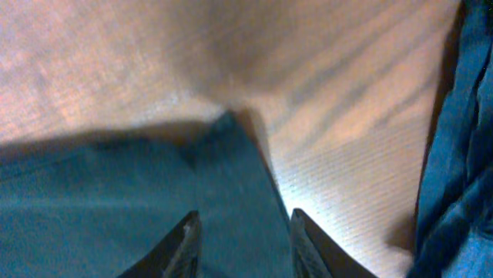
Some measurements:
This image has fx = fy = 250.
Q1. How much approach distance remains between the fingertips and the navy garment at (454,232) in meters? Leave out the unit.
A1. 0.042

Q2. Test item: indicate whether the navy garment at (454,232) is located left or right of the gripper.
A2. right

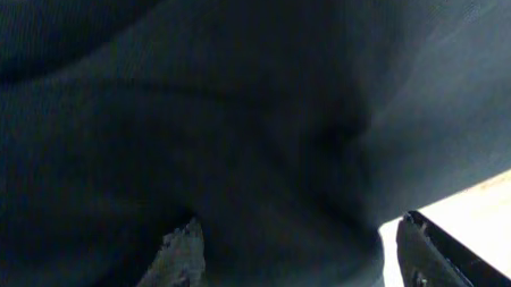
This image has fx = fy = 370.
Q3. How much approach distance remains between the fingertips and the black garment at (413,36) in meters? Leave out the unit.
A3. 0.031

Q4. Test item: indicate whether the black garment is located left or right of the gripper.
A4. right

